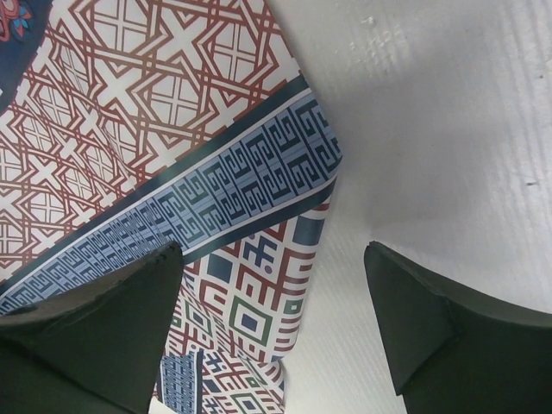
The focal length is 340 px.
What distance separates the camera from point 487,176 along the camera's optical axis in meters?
0.123

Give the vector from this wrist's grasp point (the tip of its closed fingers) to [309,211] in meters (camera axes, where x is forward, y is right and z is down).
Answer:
(0.000, 0.016, -0.017)

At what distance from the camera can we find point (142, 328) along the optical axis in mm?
105

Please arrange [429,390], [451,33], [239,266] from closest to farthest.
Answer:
[429,390]
[451,33]
[239,266]

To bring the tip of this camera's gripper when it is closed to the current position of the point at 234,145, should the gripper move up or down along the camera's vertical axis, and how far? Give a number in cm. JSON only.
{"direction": "up", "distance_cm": 4.7}

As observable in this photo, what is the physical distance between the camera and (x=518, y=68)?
0.108 m

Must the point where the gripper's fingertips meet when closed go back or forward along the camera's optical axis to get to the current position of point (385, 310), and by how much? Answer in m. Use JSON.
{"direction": "back", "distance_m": 0.027}

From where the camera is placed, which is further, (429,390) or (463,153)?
(463,153)

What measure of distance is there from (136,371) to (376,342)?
124 millimetres

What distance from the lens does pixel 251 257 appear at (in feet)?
0.566

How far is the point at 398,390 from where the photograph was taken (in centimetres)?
11.2

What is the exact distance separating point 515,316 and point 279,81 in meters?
0.109

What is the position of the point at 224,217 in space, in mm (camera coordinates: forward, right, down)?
(171, -27, 4)

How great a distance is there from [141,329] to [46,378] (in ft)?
0.137

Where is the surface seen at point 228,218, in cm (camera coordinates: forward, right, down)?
(17.0, -2.4, 0.5)

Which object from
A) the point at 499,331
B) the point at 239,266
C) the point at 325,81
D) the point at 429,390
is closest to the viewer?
the point at 499,331

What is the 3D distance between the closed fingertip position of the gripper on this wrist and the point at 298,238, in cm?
1.4

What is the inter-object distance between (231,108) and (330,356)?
14.8cm

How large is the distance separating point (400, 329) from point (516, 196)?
66 mm

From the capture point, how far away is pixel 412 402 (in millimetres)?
99

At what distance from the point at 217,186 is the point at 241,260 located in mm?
41

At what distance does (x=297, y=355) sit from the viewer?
0.208 meters

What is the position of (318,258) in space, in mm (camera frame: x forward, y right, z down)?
(171, 21, 25)

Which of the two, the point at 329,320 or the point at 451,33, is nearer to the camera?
the point at 451,33

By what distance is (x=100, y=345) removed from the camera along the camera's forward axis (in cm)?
8.0

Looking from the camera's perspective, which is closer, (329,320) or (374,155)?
(374,155)

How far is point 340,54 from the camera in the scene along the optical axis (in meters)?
0.128
